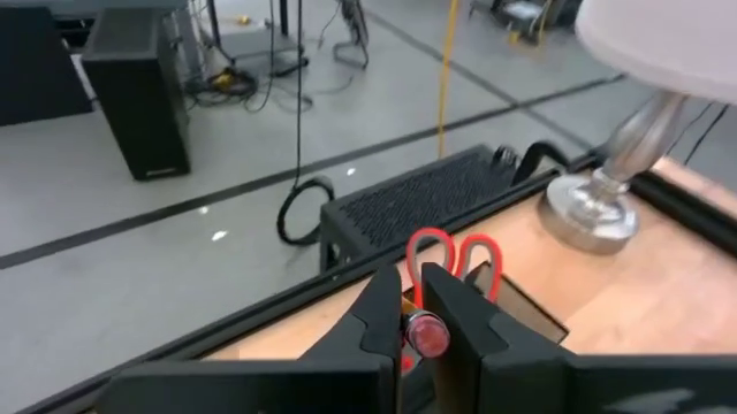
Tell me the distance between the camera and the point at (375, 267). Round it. about 0.4 meters
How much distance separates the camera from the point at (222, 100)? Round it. about 2.3 meters
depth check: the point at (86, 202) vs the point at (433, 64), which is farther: the point at (433, 64)
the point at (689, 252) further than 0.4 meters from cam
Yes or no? yes
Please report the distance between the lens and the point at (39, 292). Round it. about 1.3 meters
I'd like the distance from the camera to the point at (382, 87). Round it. about 2.6 meters
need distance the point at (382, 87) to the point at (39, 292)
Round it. about 2.2 meters
